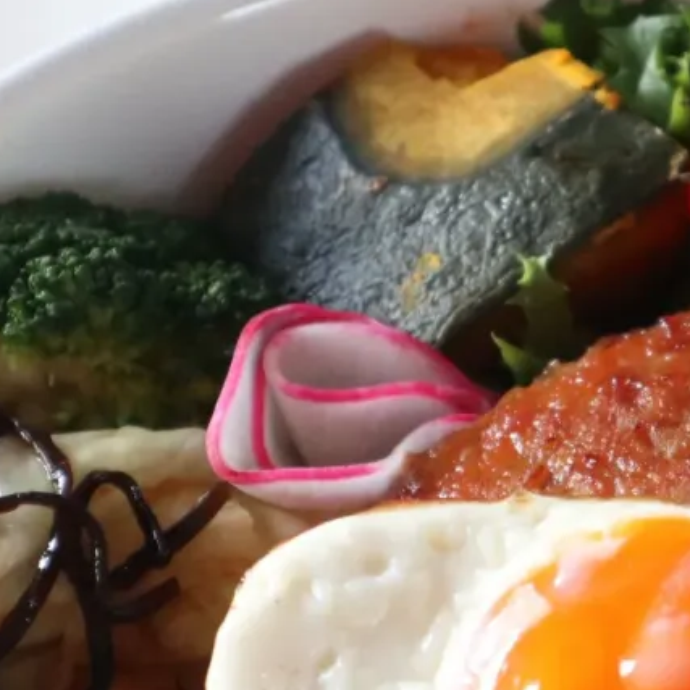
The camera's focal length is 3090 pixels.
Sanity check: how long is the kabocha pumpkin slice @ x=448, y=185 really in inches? About 2.3 inches
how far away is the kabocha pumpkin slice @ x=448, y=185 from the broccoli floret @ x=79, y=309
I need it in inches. About 1.9 inches
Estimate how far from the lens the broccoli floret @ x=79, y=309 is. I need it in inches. About 14.3 inches
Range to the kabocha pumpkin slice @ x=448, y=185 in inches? About 15.1 inches
